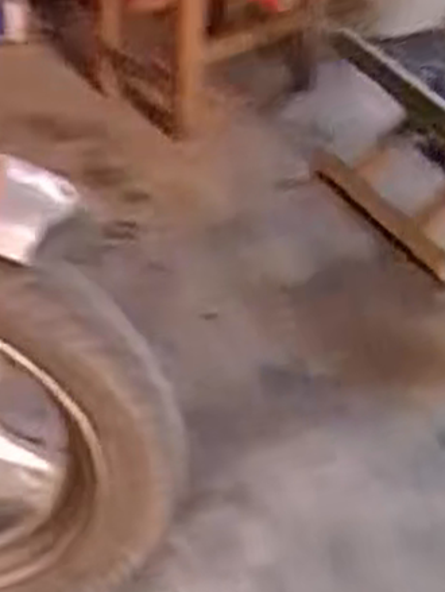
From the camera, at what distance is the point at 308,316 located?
118.7 centimetres

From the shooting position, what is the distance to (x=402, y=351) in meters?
1.149

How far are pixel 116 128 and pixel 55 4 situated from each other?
0.293 metres

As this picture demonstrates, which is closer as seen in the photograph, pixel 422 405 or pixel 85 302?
pixel 85 302

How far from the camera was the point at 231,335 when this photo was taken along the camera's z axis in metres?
1.160

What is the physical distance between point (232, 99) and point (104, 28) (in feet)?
0.823

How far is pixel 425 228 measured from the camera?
51.36 inches

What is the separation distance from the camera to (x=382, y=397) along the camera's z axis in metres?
1.105

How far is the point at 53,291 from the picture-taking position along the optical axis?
639 mm

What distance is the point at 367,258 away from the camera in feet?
4.148

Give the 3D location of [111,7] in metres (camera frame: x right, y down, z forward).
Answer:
(-0.165, -0.427, 1.582)

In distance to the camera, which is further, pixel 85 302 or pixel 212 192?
pixel 212 192

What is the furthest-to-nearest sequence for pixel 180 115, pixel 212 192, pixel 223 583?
pixel 180 115 → pixel 212 192 → pixel 223 583

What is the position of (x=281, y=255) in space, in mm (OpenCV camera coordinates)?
(70, -48, 1255)

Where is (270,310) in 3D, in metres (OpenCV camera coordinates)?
(0.054, 0.017, 1.188)

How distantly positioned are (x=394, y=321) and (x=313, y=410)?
0.535 ft

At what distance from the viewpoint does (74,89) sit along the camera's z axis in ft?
4.949

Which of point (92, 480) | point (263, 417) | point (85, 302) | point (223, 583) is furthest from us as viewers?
point (263, 417)

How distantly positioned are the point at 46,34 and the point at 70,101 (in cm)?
27.1

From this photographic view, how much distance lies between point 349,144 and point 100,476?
2.700 feet

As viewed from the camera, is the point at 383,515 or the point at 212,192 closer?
the point at 383,515

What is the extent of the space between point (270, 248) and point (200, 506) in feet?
1.312

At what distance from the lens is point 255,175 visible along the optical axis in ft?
4.435
